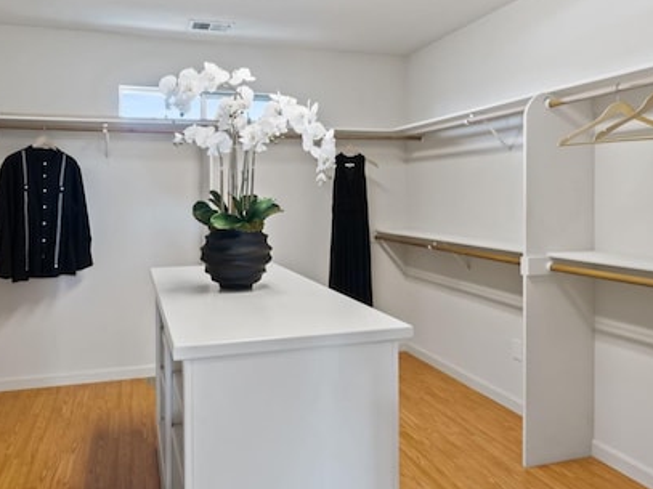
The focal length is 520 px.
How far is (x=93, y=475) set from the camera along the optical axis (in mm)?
2521

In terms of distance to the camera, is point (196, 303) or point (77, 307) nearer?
point (196, 303)

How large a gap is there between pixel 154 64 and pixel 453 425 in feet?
10.3

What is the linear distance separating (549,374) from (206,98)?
9.66 ft

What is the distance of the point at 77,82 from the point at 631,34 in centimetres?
338

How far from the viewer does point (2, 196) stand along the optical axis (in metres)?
3.20

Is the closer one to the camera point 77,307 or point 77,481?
point 77,481

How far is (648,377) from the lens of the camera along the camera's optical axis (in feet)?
8.47

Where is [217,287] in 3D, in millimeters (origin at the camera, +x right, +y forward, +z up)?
(-427, 2024, -163)

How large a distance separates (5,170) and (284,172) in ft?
6.47

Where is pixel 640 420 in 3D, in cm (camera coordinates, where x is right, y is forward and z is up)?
(144, 264, -80)

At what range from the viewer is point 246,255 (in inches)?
74.2

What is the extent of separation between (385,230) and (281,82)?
1485 millimetres

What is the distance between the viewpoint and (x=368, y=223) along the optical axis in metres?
4.30

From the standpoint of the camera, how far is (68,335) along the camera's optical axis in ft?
12.0

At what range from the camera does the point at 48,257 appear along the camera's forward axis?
3319mm

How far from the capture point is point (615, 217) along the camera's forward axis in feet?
8.71

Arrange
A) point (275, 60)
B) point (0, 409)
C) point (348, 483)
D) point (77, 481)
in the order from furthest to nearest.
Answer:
point (275, 60) → point (0, 409) → point (77, 481) → point (348, 483)

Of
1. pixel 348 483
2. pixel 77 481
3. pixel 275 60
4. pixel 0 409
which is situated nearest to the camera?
pixel 348 483

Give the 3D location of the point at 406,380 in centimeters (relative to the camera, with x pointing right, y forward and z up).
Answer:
(56, 389, -95)

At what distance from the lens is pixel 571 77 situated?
9.30 feet

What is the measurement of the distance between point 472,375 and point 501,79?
79.0 inches
